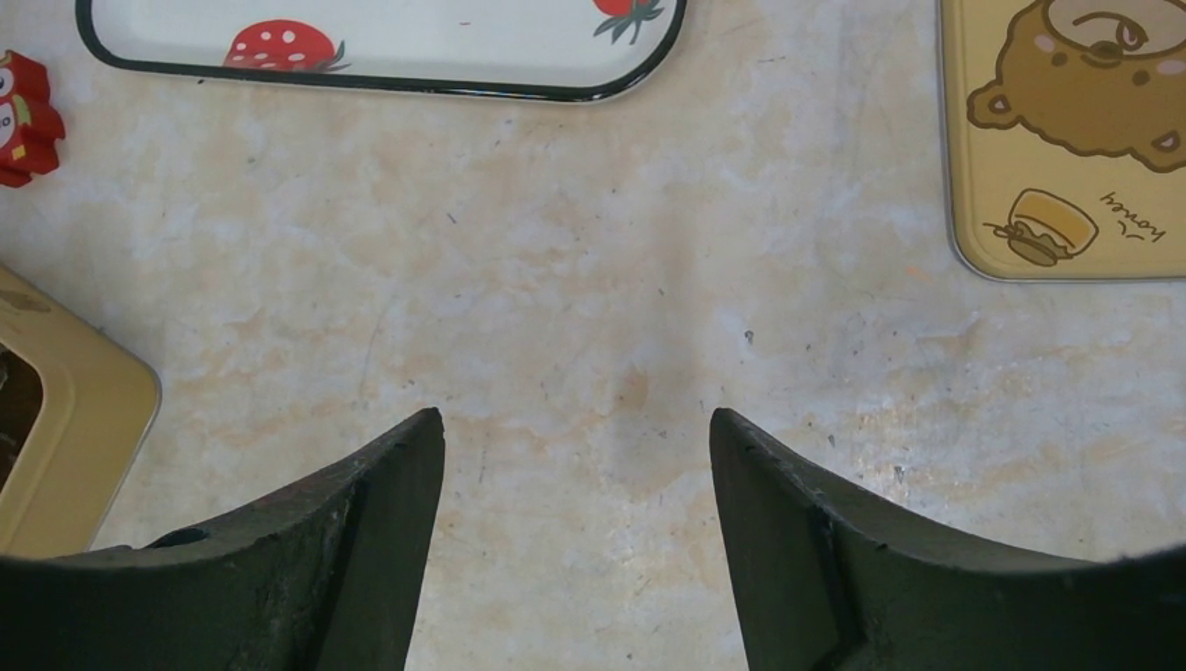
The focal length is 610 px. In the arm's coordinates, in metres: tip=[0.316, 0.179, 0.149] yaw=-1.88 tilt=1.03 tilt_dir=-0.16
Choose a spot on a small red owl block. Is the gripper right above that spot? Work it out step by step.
Small red owl block: at (31, 119)
Where the gripper would land: (650, 424)
Error right in the picture ≈ -0.356 m
Error up in the picture ≈ 0.173 m
Picture right, in the arm's axes = (cos(yaw), sin(yaw)) = (cos(-1.88), sin(-1.88)) = (-0.304, -0.953)
Picture up, in the arm's axes = (-sin(yaw), cos(yaw)) = (0.953, -0.304)
Move = error right × picture right + error up × picture up = -0.356 × (-0.304, -0.953) + 0.173 × (0.953, -0.304) = (0.273, 0.287) m
New position = tip + move = (0.316, 0.179) + (0.273, 0.287) = (0.589, 0.466) m
Length of the move = √(0.273² + 0.287²) = 0.396 m
Lined up (within 0.02 m)? 0.396 ≥ 0.02, so no
